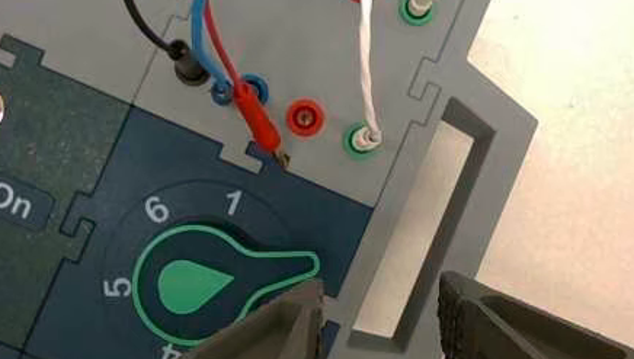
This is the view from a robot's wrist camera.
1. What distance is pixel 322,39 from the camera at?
23.9cm.
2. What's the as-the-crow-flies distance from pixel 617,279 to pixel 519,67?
10.6cm.
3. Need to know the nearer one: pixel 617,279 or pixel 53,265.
Pixel 53,265.
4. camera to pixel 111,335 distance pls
23.4cm.
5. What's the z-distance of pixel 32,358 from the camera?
23.3cm.
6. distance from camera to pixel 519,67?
27.4cm.
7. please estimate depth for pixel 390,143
23.8cm.
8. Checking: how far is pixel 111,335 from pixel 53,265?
3.4cm.
